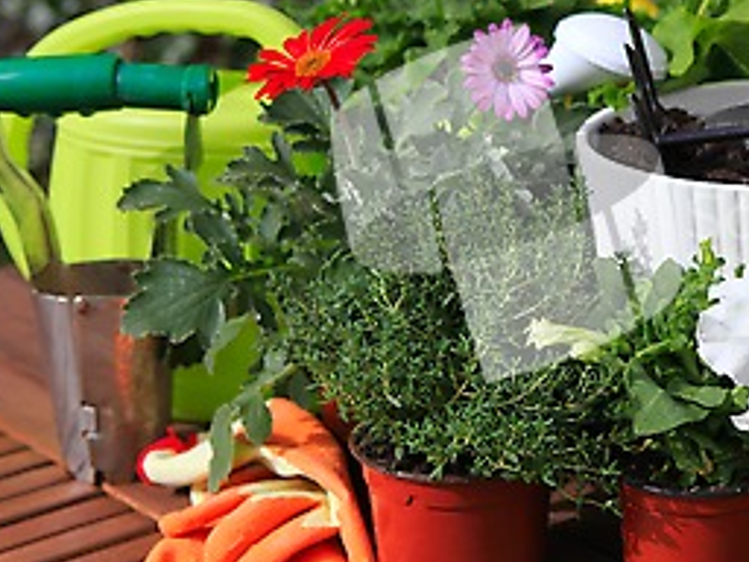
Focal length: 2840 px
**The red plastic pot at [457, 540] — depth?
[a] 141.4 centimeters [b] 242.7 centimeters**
[a] 141.4 centimeters

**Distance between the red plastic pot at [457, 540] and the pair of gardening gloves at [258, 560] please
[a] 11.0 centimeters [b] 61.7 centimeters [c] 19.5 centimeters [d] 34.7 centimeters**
[a] 11.0 centimeters

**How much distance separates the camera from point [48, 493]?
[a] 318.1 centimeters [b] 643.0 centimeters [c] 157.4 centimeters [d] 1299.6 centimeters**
[c] 157.4 centimeters

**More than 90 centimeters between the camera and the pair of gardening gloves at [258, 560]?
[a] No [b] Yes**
[b] Yes

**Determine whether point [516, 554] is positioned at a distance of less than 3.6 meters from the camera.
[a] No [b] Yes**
[b] Yes

